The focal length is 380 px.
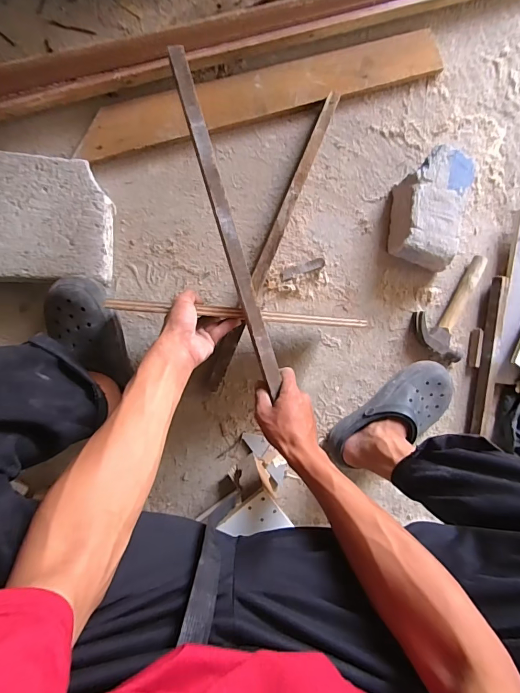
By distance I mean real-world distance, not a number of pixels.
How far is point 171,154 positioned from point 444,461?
2.329 ft

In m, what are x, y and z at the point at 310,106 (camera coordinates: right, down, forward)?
(0.099, -0.461, 0.736)

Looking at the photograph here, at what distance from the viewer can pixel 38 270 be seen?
633 mm

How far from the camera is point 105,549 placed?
323 millimetres

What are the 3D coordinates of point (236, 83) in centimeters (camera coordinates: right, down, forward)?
(-4.3, -48.8, 71.5)

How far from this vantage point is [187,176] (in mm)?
727

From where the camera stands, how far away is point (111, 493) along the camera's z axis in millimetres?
351

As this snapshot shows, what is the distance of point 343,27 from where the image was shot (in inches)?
28.68

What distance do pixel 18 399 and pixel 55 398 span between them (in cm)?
6.0

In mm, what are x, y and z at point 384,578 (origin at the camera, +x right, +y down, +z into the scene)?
(118, 219, 353)

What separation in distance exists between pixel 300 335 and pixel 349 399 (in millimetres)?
166

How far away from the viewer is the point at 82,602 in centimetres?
28.9

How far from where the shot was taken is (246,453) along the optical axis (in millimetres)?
742

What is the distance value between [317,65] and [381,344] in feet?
1.816

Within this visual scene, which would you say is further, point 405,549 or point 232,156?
point 232,156

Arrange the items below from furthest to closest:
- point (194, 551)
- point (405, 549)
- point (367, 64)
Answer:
1. point (367, 64)
2. point (194, 551)
3. point (405, 549)

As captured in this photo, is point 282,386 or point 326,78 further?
point 326,78

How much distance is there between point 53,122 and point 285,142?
1.384 feet

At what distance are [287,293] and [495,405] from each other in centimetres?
50.6

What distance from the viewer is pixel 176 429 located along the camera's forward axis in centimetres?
72.6

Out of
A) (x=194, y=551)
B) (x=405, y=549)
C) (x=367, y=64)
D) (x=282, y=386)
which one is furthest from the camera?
(x=367, y=64)

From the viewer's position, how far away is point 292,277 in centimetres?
74.0

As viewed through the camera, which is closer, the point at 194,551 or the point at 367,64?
the point at 194,551
